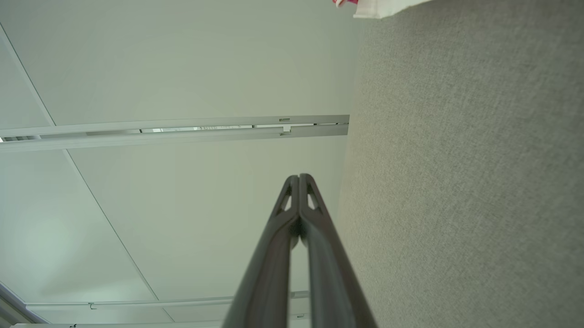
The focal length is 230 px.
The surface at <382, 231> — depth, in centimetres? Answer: Somewhere near 28.5 cm.
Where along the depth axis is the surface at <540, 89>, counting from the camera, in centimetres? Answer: 10.6 cm, roughly.
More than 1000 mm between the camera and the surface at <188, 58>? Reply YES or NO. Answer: NO
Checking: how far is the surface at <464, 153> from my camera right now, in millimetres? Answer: The surface at <464, 153> sits about 155 mm away.
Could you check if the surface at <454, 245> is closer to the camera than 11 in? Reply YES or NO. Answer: YES
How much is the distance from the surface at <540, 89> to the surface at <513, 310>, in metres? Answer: About 0.125 m.
